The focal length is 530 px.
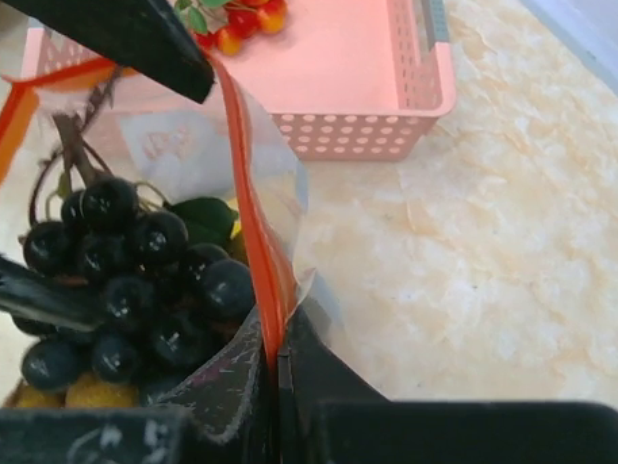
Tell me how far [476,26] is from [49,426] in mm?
552

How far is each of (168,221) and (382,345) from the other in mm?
255

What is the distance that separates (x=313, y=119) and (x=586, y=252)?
0.253 metres

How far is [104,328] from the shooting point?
0.507ft

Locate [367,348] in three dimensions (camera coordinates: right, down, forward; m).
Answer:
(0.042, 0.085, 0.388)

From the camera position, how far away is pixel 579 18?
530mm

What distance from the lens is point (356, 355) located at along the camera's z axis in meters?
0.385

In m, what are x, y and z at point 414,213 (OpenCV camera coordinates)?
(0.085, -0.015, 0.432)

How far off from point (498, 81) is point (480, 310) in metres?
0.218

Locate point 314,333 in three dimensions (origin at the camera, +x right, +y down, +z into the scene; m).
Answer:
(0.001, 0.022, 0.116)

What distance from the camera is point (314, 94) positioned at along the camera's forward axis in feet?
1.504

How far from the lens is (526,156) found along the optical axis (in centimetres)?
46.5

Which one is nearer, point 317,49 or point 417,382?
point 417,382

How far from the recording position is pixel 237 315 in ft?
0.525

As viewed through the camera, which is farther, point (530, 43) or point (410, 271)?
point (530, 43)

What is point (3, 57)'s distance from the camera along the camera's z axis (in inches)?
17.26

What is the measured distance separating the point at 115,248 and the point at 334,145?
0.268 m

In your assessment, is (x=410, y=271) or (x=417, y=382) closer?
(x=417, y=382)

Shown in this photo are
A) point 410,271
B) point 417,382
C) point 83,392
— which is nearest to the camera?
point 83,392

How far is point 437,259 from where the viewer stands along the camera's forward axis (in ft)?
1.378

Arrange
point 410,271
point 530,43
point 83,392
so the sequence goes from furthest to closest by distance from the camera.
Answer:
point 530,43, point 410,271, point 83,392

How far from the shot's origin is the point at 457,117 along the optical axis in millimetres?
471

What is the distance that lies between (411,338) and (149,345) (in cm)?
27.1
